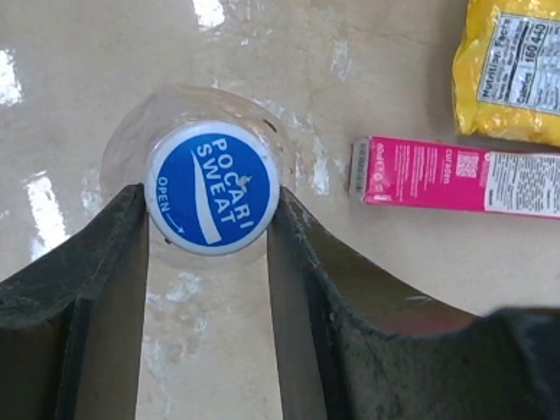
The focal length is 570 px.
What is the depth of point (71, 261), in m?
0.093
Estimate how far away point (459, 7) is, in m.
0.343
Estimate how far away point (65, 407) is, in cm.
6.5
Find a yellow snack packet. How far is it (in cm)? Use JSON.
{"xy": [559, 57], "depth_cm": 30.8}
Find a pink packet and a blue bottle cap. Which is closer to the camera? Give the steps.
Pink packet: at (396, 171), depth ≈ 30.5 cm
Blue bottle cap: at (212, 175), depth ≈ 12.7 cm
Compare the depths: 12.7 < 30.5
Answer: blue bottle cap
